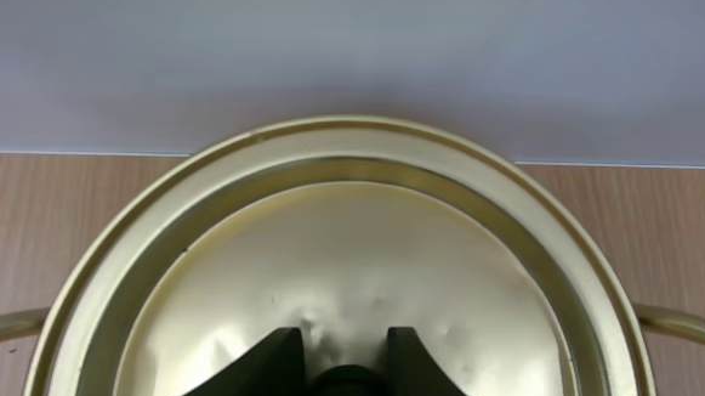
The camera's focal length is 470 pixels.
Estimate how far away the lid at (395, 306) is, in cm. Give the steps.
Actual size ≈ 15.8 cm
Endpoints: (72, 275), (636, 330)
Size in the image = sqrt((636 - 72)^2 + (330 - 275)^2) = 567 px
Distance from the camera = focal length * actual size / size in the image = 470 * 15.8 / 567 = 13.1 cm
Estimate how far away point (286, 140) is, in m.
0.138
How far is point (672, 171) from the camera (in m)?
0.212
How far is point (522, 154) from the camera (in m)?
0.208
